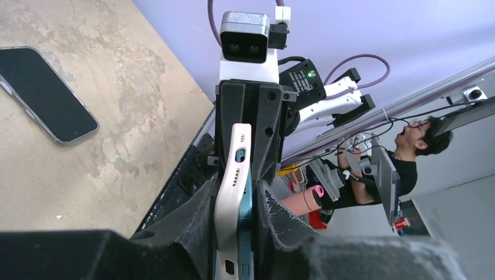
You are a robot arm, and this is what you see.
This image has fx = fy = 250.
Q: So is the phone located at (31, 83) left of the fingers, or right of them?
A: That's left.
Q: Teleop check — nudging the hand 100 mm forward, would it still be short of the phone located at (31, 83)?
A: yes
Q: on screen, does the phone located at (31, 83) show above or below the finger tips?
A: In the frame, the phone located at (31, 83) is above the finger tips.
